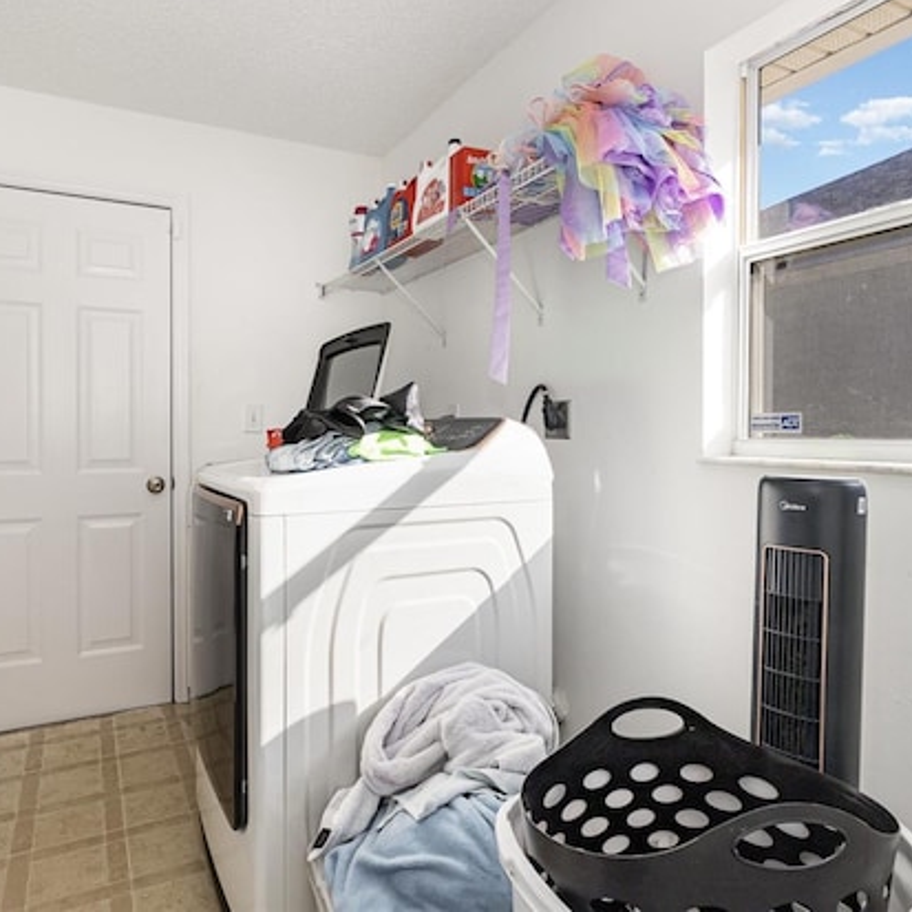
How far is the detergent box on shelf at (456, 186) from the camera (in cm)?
187.2
